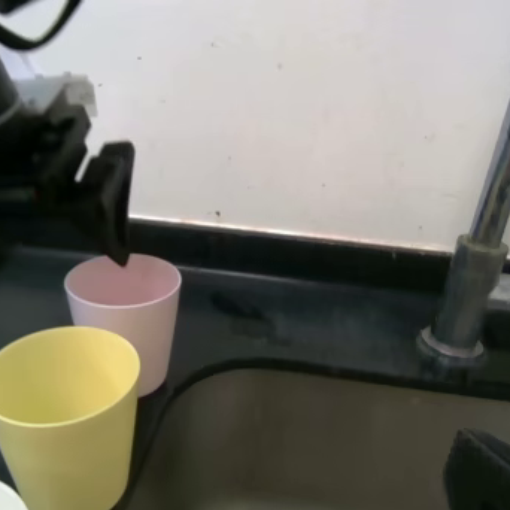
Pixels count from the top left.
**Question:** If the yellow cup at (x=58, y=379) were slid straight up to the top edge of the photo, would it still be in the left half?
**Answer:** yes

**Question:** Which way should the yellow cup at (x=58, y=379) slide to reach the farther side edge of the photo, right or left?
**Answer:** right

